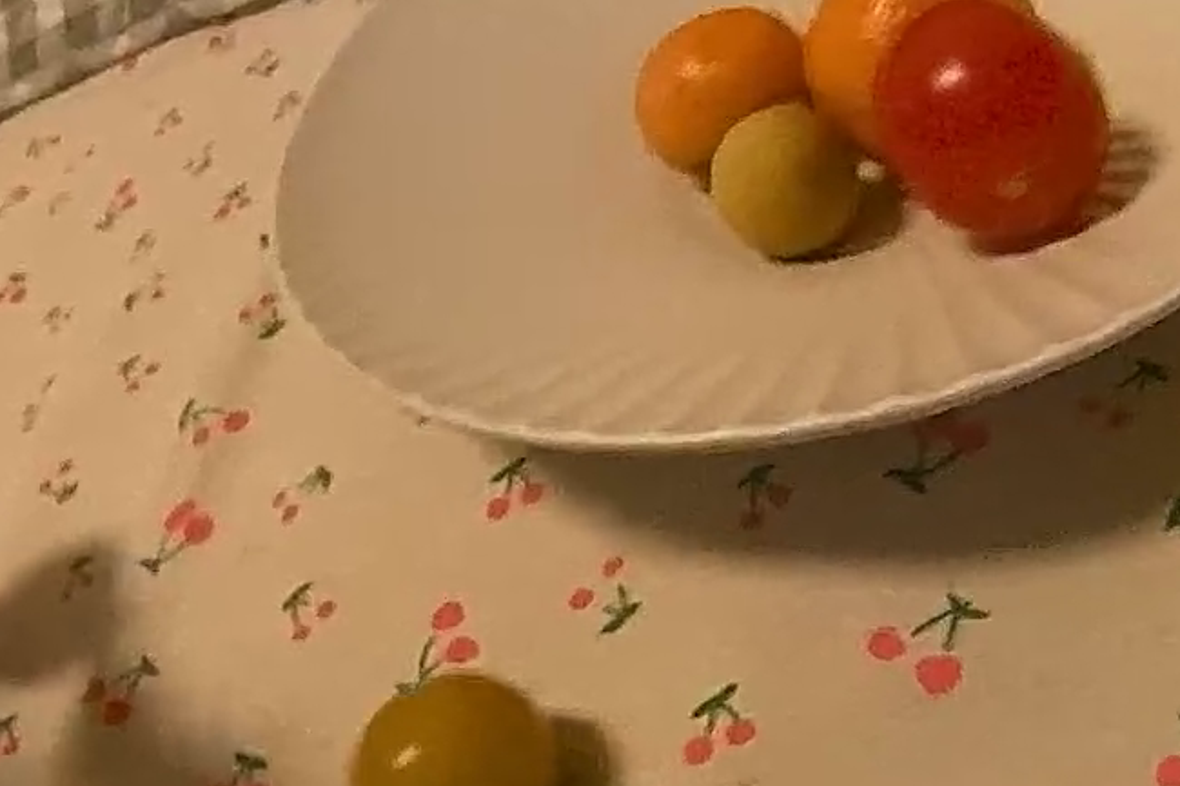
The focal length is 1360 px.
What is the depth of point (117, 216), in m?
0.38
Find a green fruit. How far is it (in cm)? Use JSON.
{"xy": [785, 175], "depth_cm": 21.8}
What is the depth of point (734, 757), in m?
0.19
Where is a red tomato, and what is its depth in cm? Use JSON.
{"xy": [997, 126], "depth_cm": 18.0}
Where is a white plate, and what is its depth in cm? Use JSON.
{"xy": [483, 240], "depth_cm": 25.4}
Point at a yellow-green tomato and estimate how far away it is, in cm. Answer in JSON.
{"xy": [452, 765], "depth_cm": 18.3}
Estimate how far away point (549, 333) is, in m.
0.23
